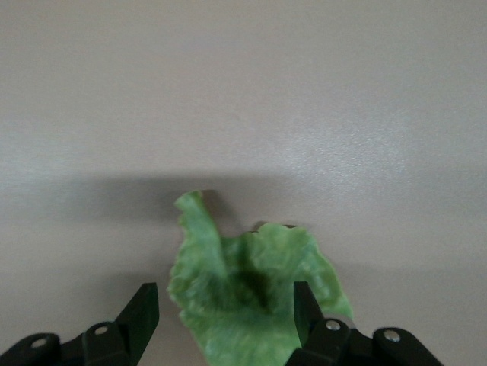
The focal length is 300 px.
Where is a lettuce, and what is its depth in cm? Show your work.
Location: (230, 285)
Edge pixels: (180, 312), (308, 233)
Span in the image = √((308 - 180)² + (312 - 233)²) = 150 px
Physical span ≈ 9.4 cm
Depth = focal length · physical span / span in the image = 300 · 9.4 / 150 = 18.8 cm
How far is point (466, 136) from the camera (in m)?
0.183
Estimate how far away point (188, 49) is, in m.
0.191
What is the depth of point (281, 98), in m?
0.188
